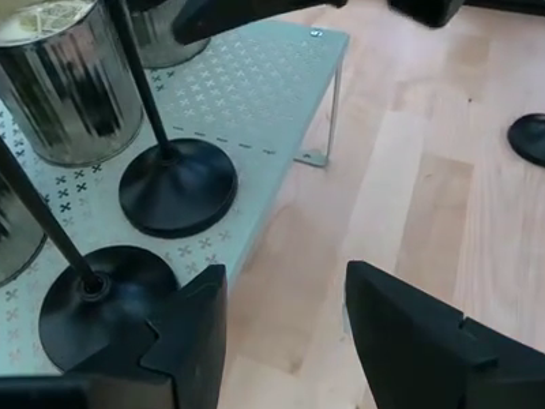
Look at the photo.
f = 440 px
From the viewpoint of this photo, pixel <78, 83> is 22.5 cm away.
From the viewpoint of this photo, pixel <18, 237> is 21.7 cm away.
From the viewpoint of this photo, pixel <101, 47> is 22.5 cm away.
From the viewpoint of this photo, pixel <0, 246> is 20.8 cm away.
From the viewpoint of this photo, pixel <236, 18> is 18.0 cm away.
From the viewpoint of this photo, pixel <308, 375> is 32.7 cm away.
